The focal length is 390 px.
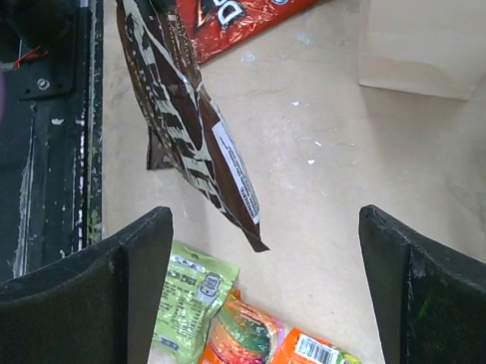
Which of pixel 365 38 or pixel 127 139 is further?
pixel 127 139

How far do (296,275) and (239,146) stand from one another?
0.15 metres

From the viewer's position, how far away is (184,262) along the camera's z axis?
39.0 centimetres

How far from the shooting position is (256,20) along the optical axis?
1.514 feet

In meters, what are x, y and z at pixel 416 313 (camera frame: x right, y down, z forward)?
(0.042, 0.032, 0.092)

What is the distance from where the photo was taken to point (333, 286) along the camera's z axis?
0.37m

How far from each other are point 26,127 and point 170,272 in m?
0.25

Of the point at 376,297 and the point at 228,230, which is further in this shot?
the point at 228,230

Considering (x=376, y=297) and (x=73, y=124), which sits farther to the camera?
(x=73, y=124)

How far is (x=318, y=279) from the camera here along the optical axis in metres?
0.38

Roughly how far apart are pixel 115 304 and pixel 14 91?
1.580 ft

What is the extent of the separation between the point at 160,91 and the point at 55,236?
0.28 m

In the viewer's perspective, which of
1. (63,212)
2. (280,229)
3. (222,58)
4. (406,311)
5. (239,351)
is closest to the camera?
(406,311)

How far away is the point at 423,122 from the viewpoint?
16.05 inches

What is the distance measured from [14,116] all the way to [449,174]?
1.630 ft

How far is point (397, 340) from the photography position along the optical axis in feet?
0.35

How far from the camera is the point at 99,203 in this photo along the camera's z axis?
0.44m

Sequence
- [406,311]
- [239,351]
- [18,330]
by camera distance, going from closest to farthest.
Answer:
[18,330] → [406,311] → [239,351]

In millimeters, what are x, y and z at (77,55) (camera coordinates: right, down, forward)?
(-206, -158, 496)

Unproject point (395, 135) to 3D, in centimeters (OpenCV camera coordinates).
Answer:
(16.3, -4.9, 40.8)

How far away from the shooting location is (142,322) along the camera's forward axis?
0.385ft

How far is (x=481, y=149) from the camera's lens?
389mm

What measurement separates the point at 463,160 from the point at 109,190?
0.38m
